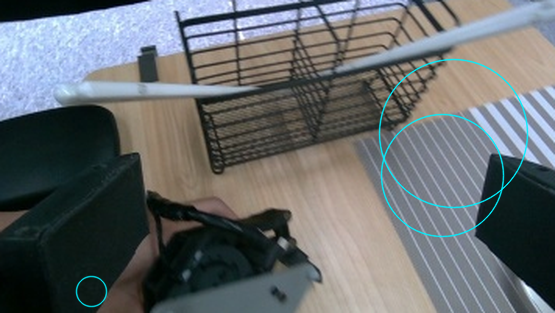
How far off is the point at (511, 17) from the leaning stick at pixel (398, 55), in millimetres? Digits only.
79

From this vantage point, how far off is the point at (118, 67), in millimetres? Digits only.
399

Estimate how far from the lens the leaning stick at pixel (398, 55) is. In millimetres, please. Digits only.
271

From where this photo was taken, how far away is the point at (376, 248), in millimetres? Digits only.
308

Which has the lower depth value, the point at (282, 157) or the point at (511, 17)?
point at (511, 17)

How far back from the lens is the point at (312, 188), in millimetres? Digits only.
333

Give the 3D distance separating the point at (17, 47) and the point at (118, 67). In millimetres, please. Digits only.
1189

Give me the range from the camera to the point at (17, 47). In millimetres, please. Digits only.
1245

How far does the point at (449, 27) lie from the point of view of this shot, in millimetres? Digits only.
456

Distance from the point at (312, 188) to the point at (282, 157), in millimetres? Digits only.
45

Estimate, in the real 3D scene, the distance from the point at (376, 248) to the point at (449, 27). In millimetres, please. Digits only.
335

